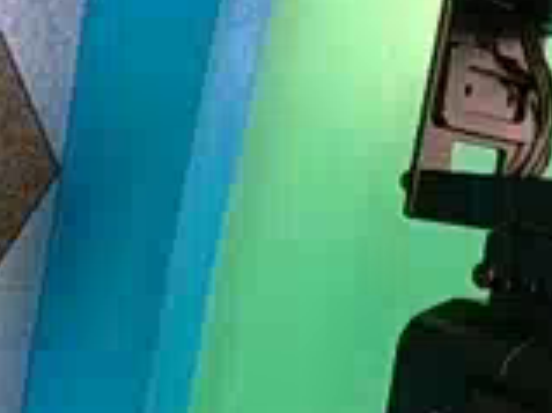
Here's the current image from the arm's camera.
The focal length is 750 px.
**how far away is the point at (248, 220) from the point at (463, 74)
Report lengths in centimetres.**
20.8 centimetres

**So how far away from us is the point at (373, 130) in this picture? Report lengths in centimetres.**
42.7 centimetres

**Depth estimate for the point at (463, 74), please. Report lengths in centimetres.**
19.1 centimetres

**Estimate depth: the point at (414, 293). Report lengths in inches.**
18.6 inches

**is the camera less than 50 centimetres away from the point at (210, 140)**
Yes

